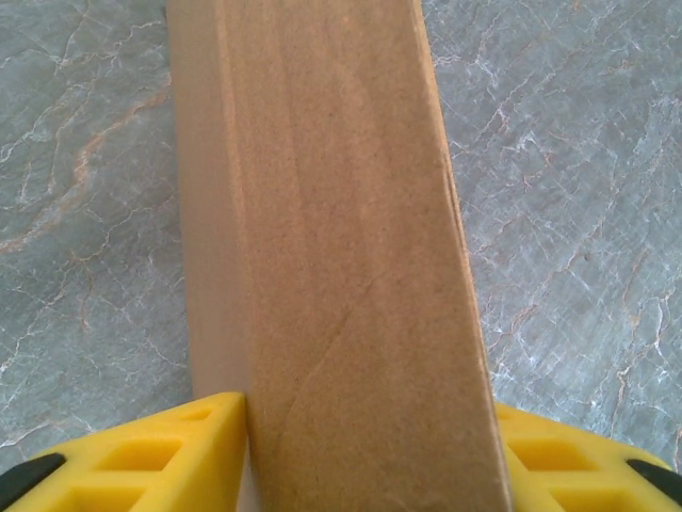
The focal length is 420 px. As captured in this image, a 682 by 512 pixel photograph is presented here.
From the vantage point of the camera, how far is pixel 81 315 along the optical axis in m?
0.216

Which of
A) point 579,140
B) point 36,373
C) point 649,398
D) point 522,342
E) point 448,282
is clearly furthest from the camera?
point 579,140

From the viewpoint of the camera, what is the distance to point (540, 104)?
13.59 inches

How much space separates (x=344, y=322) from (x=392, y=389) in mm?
13

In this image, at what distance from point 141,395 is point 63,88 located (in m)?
0.177

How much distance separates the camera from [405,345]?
64 millimetres

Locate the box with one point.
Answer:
[330, 213]

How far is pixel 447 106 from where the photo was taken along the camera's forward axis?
0.315m

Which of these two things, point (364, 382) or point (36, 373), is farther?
point (36, 373)

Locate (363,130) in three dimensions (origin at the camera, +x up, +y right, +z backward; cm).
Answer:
(2.2, 0.5, -7.3)

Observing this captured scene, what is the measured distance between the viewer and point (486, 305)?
28.9 centimetres

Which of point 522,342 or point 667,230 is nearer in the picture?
point 522,342

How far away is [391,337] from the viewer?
66 mm

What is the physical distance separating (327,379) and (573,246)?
0.315m

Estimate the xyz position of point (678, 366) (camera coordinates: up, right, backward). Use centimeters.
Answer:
(-8.7, 27.2, -33.0)

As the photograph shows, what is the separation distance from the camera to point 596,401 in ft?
0.983

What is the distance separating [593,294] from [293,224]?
31.7 cm

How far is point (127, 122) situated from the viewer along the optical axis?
24.3 centimetres
